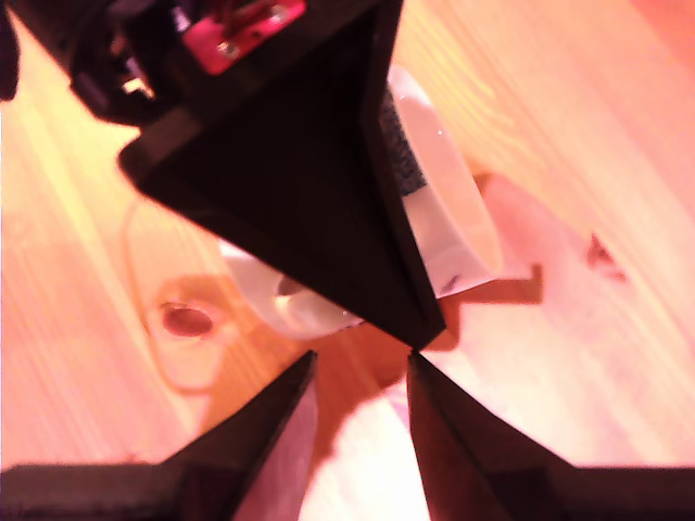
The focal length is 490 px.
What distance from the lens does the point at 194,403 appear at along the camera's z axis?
0.880 feet

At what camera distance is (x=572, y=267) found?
263mm

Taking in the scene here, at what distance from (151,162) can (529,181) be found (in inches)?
9.18

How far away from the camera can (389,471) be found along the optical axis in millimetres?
257

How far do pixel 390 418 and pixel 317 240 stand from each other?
0.181 meters

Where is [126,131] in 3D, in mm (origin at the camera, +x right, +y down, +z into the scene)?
(-133, -75, 290)

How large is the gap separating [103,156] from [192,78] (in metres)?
0.247

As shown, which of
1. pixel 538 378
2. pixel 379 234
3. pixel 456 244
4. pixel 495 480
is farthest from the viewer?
pixel 538 378

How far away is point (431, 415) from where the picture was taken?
102 millimetres

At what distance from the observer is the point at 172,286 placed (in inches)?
10.92

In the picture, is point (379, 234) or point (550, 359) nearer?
point (379, 234)

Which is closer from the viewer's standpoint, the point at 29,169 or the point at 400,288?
the point at 400,288

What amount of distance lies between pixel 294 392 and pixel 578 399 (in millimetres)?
201

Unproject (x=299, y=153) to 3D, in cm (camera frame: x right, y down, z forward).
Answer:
(-1.1, -2.1, 9.6)

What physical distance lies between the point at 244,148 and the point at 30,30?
5.6 centimetres

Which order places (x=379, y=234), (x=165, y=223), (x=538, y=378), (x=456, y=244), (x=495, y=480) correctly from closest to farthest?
(x=495, y=480) < (x=379, y=234) < (x=456, y=244) < (x=538, y=378) < (x=165, y=223)

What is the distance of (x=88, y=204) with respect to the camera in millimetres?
287

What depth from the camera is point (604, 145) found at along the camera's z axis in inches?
10.63

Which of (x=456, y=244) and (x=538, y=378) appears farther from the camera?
(x=538, y=378)

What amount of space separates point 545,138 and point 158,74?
0.781ft

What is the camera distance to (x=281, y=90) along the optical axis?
0.086 meters

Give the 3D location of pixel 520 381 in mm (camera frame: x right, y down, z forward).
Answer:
(86, 63, 258)

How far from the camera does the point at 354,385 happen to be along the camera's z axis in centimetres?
26.3
